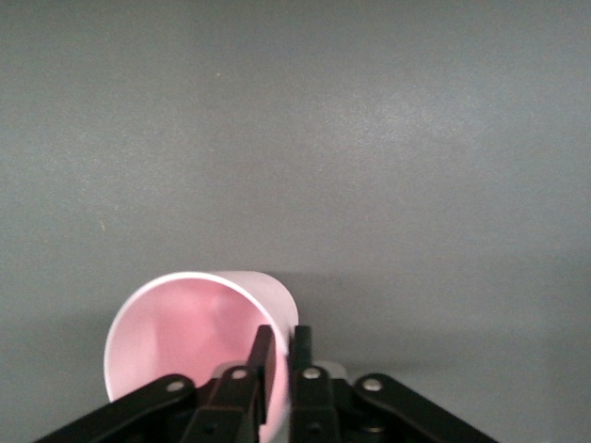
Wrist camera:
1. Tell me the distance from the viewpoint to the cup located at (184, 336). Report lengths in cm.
Approximately 19 cm.
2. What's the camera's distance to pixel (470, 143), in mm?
Approximately 224 mm.
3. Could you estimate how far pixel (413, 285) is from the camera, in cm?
Approximately 22 cm.
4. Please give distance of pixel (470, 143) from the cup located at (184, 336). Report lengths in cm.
Approximately 20 cm.
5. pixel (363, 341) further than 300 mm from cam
No.
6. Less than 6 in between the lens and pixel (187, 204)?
No.
